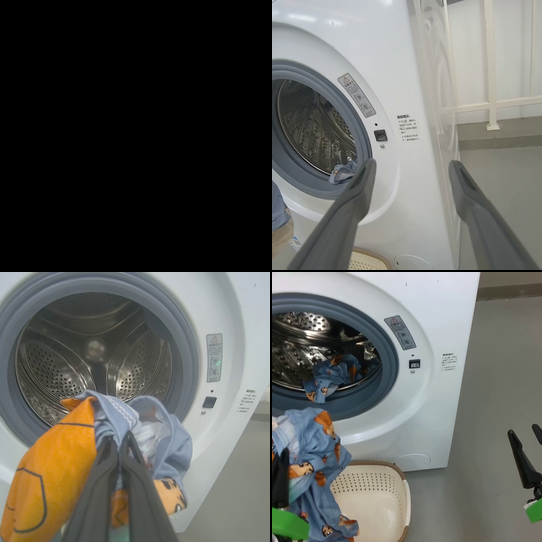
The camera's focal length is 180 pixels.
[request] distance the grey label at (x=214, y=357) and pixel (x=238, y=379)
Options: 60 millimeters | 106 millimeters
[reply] 60 millimeters
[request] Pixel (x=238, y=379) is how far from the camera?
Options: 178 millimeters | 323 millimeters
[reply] 323 millimeters
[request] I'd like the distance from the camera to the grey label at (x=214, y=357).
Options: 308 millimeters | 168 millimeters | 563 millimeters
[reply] 308 millimeters
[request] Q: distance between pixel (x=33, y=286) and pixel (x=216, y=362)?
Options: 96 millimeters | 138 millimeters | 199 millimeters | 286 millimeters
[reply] 286 millimeters
